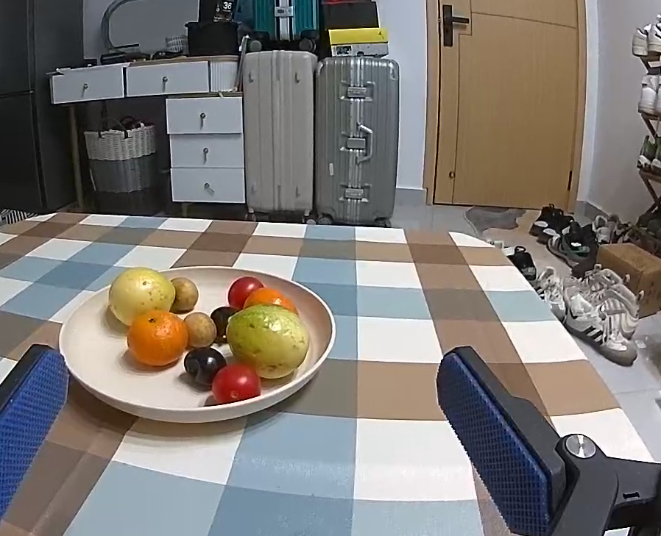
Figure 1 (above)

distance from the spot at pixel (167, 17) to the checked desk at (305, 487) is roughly 2.15 m
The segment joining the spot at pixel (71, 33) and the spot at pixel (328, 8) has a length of 1.26 m.
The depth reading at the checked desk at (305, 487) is 0.19 m.
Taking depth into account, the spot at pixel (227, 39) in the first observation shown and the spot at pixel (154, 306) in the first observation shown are 1.64 m apart.
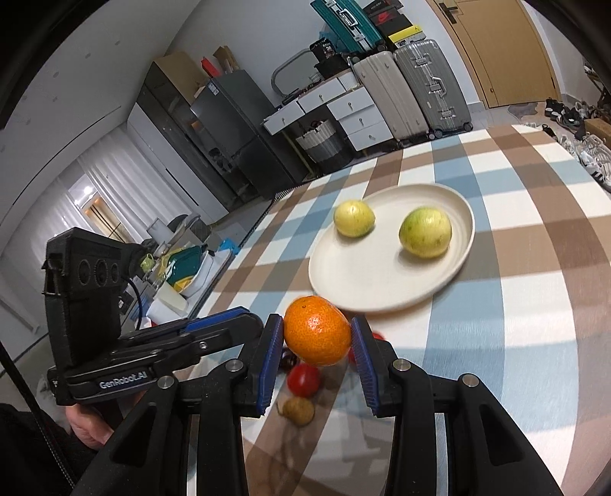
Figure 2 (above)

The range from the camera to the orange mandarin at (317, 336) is 0.10 m.
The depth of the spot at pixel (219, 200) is 2.64 m.
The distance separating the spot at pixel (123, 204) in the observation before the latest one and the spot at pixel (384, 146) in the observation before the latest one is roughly 1.13 m.
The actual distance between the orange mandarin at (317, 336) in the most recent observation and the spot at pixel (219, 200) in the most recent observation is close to 2.92 m.
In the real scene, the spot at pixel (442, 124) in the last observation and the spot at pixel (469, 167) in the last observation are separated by 1.38 m, point to point.
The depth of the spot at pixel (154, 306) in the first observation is 0.28 m.
